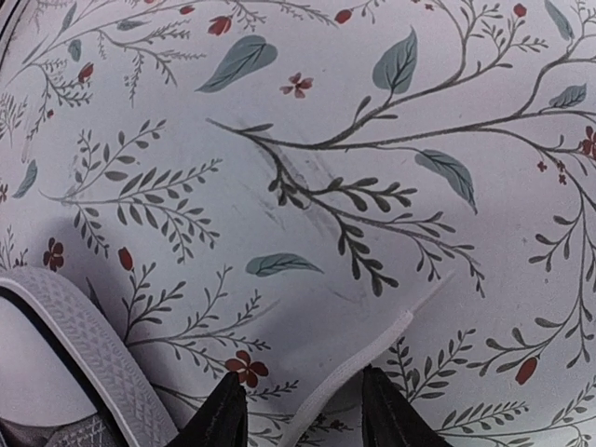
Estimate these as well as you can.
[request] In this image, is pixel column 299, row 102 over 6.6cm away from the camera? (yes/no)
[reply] Yes
